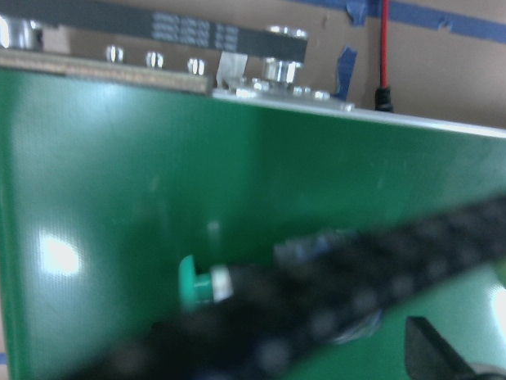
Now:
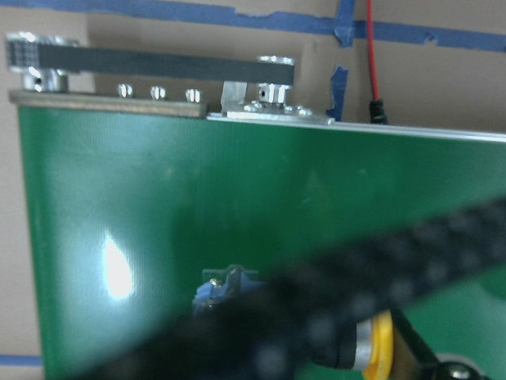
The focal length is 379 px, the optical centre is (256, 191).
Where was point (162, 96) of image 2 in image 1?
[159, 64]
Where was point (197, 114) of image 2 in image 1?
[203, 89]
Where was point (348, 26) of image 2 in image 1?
[361, 2]
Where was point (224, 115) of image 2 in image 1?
[233, 93]
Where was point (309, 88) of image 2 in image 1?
[314, 69]
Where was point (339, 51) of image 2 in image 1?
[350, 29]
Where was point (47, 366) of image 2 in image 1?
[8, 369]
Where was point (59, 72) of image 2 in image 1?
[32, 24]
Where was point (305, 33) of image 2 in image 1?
[314, 7]
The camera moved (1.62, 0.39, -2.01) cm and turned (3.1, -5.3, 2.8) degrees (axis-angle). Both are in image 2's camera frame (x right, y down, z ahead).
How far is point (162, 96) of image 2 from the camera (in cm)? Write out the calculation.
In image 1: (159, 64)
Lens distortion: small
Corrected for the turn = (159, 64) rotated by (-3.1, 5.3, -2.8) degrees = (191, 92)
Shift in x = 191 − 162 = 29 px
Pixels from centre = 191 − 256 = -65 px
Depth = (focal length × move right − pixels from centre × move ahead) ÷ shift = (379 × 1.62 − (-65) × (-2.01)) ÷ 29 = (613.98 − 130.65) ÷ 29 = 483.33 ÷ 29 = 16.7 cm
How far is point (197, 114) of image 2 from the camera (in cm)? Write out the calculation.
In image 1: (203, 89)
Lens distortion: small
Corrected for the turn = (203, 89) rotated by (-3.1, 5.3, -2.8) degrees = (235, 113)
Shift in x = 235 − 197 = 38 px
Pixels from centre = 235 − 256 = -21 px
Depth = (focal length × move right − pixels from centre × move ahead) ÷ shift = (379 × 1.62 − (-21) × (-2.01)) ÷ 38 = (613.98 − 42.21) ÷ 38 = 571.77 ÷ 38 = 15.0 cm
